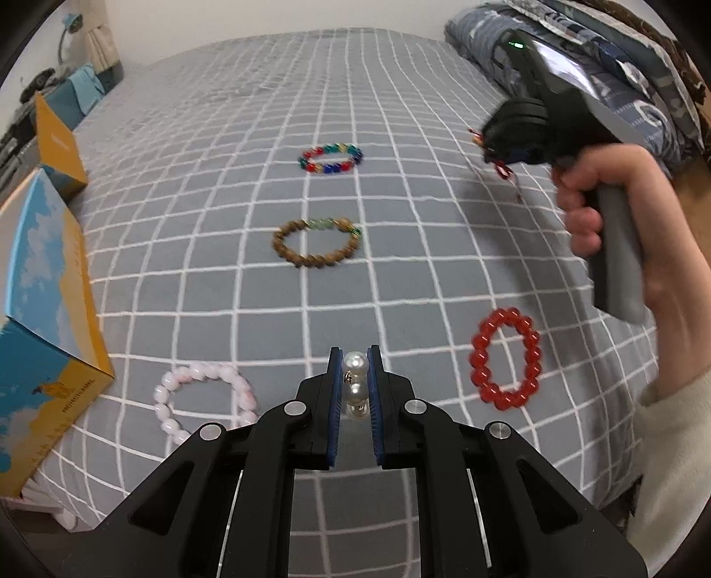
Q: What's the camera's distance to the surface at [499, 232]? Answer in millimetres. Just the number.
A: 237
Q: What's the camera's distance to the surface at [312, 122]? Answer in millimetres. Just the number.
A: 339
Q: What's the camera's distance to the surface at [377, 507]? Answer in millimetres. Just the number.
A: 121
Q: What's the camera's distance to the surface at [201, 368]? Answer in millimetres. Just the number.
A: 156
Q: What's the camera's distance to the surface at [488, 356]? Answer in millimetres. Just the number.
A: 177
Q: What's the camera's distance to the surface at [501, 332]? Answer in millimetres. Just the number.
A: 189
